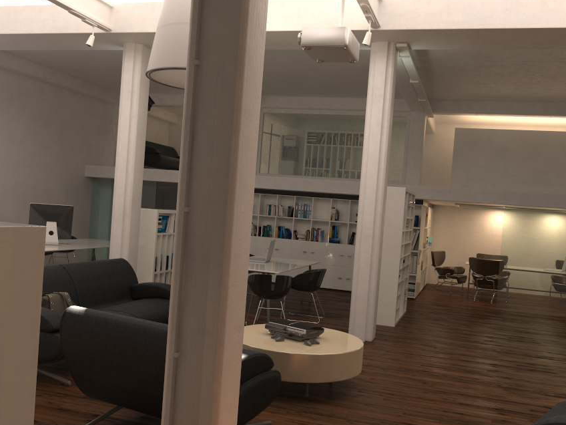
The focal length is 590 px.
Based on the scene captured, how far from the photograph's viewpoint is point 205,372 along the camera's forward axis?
151 inches

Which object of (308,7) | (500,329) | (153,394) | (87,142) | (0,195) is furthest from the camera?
(87,142)

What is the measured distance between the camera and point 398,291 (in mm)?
11969

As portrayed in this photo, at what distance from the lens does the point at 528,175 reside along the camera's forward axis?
15.5m

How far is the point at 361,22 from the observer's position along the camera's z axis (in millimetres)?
9244

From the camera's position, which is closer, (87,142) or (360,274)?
(360,274)

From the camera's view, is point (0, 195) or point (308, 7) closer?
point (308, 7)

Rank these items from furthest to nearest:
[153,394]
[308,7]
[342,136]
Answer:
1. [342,136]
2. [308,7]
3. [153,394]

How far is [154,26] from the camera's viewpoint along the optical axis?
10.4 m

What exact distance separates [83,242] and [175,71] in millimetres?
8220

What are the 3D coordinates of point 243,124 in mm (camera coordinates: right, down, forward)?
(-253, -570, 3876)

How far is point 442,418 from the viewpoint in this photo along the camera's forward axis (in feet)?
20.5

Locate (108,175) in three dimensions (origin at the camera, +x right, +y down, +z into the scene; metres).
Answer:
(-5.18, -1.10, 17.82)

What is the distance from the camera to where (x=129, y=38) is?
1098 centimetres

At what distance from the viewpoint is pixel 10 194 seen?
50.3 ft

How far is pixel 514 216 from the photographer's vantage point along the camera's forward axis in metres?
14.6

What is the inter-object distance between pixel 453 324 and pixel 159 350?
884cm

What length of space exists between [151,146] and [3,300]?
17838 mm

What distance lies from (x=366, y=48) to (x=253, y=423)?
23.1ft

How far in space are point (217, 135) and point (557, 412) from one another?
3641mm

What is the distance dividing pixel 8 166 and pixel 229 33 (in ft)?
43.2

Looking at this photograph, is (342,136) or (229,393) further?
(342,136)

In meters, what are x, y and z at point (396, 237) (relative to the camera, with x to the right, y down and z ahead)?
(2.21, 0.48, 11.39)
